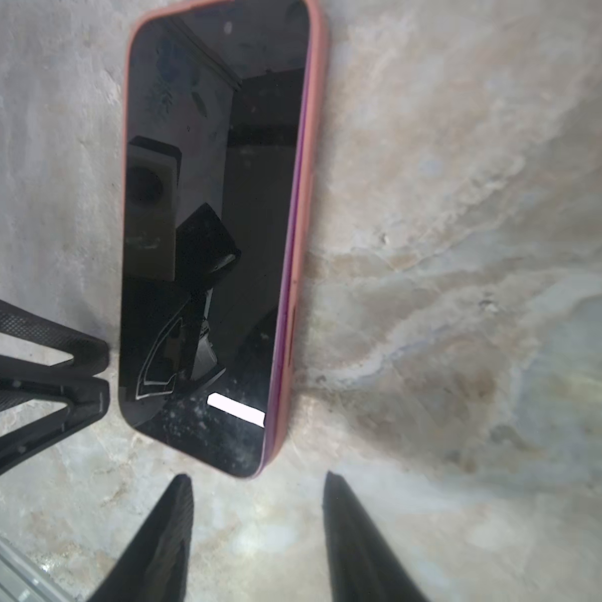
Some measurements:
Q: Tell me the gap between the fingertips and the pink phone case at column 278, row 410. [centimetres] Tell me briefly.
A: 2.9 centimeters from the fingertips.
